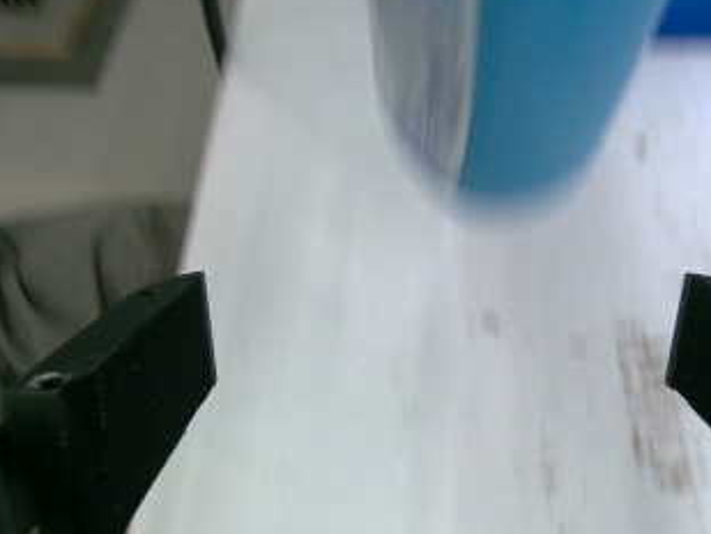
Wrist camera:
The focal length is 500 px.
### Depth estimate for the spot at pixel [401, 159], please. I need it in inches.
around 11.4 in

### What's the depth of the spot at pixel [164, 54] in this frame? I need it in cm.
around 130.2 cm

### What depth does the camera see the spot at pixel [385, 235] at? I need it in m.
around 0.270 m

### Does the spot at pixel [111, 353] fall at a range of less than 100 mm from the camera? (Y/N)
Y

